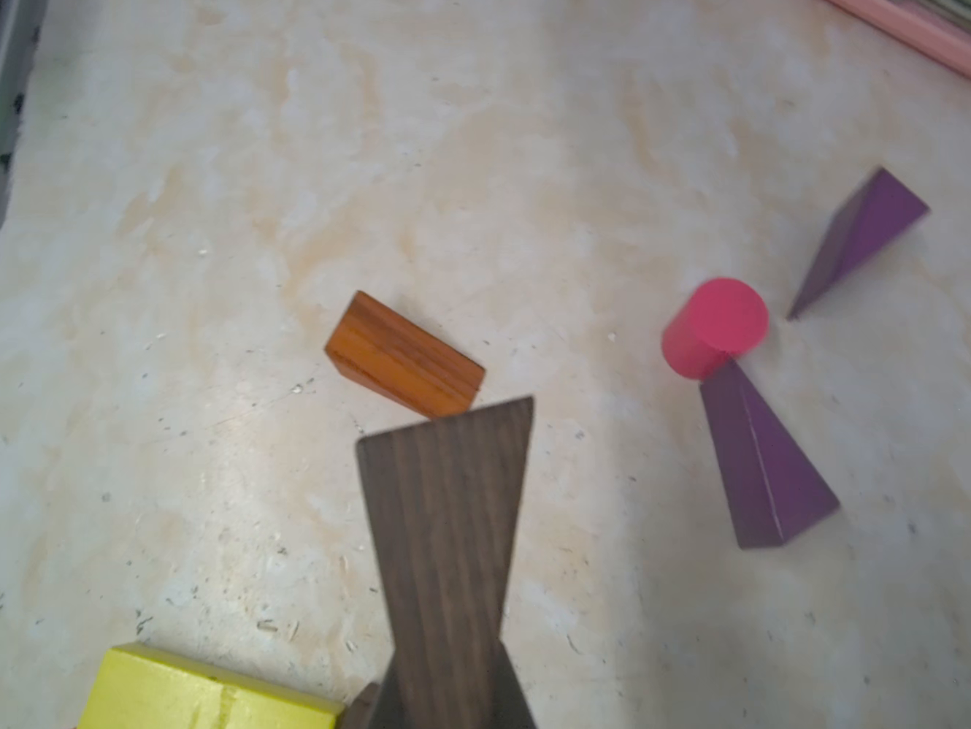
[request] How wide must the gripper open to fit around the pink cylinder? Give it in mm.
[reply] 27 mm wide.
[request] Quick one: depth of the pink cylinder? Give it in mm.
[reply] I'd say 185 mm.
